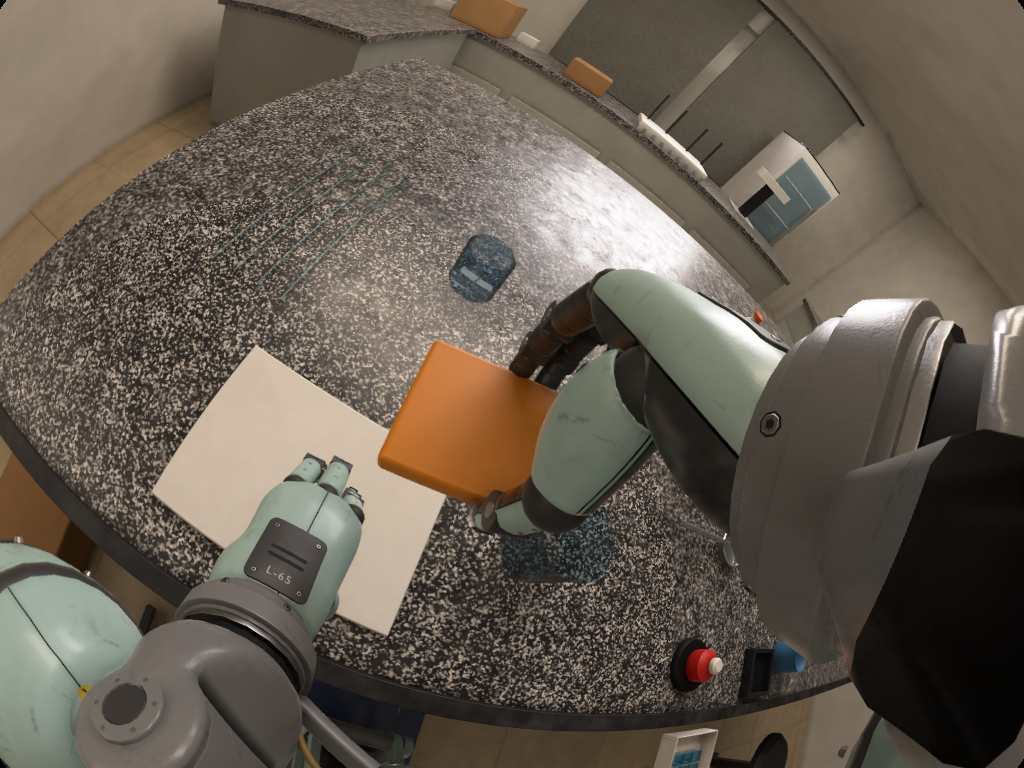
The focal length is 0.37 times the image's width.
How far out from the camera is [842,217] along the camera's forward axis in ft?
11.411

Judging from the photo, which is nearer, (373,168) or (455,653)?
(455,653)

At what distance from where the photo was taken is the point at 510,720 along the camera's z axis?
0.372 meters

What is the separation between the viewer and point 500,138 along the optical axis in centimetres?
109.9

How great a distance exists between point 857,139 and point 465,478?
19.081 ft

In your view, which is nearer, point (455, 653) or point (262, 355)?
point (455, 653)

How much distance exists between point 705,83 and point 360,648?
202.95 inches

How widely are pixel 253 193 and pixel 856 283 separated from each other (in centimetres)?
614.2

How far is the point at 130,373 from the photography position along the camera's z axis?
33.2cm

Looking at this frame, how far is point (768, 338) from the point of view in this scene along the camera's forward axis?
0.222 feet

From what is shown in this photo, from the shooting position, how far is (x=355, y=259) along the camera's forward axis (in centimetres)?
60.3

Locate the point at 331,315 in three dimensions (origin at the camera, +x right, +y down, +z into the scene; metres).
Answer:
(-0.277, -0.105, 0.536)

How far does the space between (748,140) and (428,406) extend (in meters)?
4.950

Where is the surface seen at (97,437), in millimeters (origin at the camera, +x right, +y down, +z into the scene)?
(-528, 68, 276)

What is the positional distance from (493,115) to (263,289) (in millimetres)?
1144

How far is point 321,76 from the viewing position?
1.300m

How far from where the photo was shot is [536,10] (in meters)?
2.830

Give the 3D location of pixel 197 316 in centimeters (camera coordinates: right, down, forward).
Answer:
(-45.6, -9.8, 41.7)

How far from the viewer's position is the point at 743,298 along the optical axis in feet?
5.341

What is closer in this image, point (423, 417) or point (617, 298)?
point (617, 298)

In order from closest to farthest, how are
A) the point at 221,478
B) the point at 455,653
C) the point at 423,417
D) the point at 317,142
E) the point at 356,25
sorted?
the point at 423,417 < the point at 221,478 < the point at 455,653 < the point at 317,142 < the point at 356,25

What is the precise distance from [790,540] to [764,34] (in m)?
4.961

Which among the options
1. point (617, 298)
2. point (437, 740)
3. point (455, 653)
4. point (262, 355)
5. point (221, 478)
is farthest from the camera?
point (437, 740)
